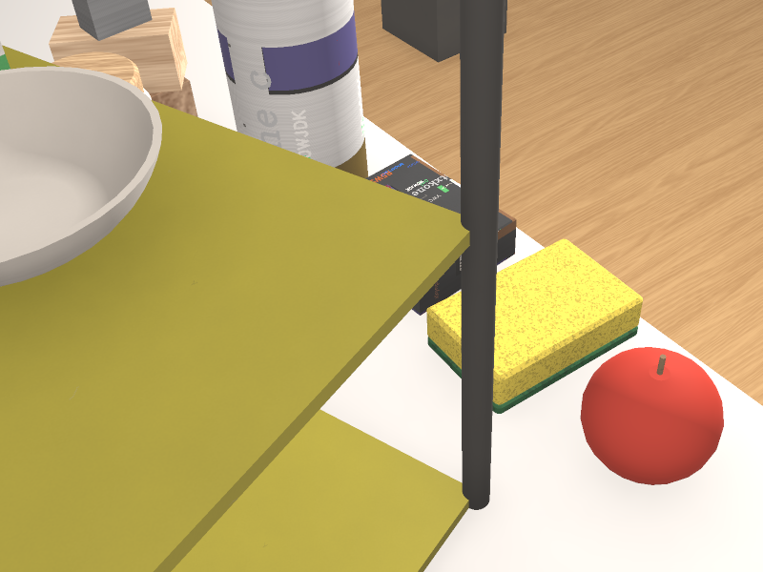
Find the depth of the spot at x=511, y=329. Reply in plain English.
Somewhere near 460 millimetres.

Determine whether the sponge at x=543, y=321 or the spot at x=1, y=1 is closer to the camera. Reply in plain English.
The sponge at x=543, y=321 is nearer.

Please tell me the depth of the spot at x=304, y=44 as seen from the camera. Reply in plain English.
Looks like 488 millimetres.

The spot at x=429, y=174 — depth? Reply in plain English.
Close to 556 millimetres.

